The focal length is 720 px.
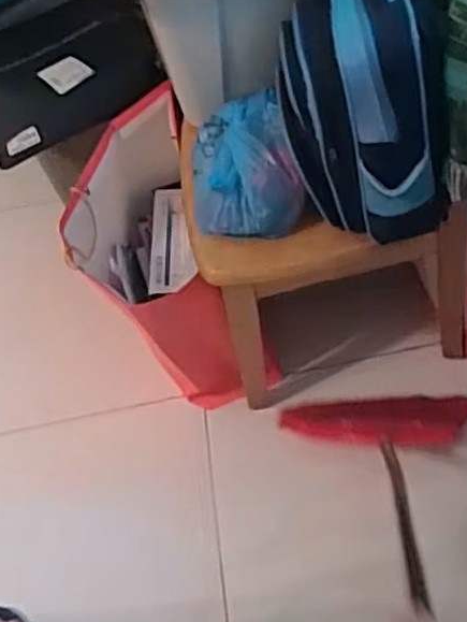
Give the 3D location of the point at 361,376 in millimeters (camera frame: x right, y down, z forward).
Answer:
(245, 122, 1383)

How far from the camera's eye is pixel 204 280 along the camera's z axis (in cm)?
104.7

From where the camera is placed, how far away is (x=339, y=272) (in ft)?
3.488

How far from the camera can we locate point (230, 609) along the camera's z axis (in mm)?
1199

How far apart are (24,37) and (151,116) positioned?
1.285ft

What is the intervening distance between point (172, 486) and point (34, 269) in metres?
0.755

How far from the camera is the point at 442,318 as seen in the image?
131.3 cm

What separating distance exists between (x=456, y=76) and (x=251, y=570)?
831 mm

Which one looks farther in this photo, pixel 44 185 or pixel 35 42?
pixel 44 185

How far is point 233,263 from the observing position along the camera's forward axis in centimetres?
103.3

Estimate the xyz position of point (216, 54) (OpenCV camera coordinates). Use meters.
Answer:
(-0.027, -0.383, 1.042)

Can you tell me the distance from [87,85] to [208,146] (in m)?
0.347

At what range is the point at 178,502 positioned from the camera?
4.309 feet

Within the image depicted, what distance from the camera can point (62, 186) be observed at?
1.465 meters

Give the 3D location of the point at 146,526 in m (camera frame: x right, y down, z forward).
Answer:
(-0.142, 0.357, 1.299)

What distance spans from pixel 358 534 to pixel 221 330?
15.79 inches

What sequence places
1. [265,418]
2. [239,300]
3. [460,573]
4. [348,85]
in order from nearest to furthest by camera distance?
1. [348,85]
2. [239,300]
3. [460,573]
4. [265,418]

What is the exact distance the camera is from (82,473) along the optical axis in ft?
4.515

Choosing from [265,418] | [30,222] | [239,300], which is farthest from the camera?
[30,222]

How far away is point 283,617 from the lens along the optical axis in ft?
3.855

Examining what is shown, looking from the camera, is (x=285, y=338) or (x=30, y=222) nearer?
(x=285, y=338)

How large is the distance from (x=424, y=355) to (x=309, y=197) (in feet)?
1.648

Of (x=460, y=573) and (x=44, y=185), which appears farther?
(x=44, y=185)
